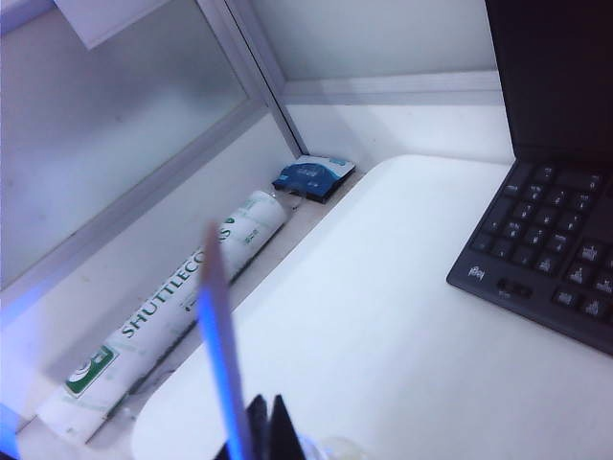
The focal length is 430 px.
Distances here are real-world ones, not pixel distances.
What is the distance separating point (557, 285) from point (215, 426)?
0.312m

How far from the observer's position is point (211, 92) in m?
0.677

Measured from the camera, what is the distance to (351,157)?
0.696m

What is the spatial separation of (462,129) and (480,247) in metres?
0.180

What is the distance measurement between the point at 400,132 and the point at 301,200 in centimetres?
20.8

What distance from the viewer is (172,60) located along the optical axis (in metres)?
0.629

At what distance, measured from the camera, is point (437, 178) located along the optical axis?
1.720 ft

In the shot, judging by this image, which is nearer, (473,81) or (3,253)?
(473,81)

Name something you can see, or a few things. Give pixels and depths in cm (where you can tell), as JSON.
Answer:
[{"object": "shuttlecock tube", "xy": [183, 307], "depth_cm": 56.4}, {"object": "stick", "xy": [215, 327]}]

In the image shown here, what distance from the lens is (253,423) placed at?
0.275ft

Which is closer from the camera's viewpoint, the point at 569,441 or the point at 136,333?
the point at 569,441

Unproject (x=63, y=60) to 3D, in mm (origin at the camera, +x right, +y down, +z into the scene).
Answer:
(-307, -208, 541)

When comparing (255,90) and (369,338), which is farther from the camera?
(255,90)

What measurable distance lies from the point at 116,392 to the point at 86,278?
0.164 meters

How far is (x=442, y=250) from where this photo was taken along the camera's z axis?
17.25 inches

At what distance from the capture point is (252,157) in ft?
2.370

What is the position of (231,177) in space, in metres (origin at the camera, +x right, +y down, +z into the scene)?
(-0.130, -0.082, 0.703)

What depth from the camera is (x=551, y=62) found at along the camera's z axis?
0.969ft
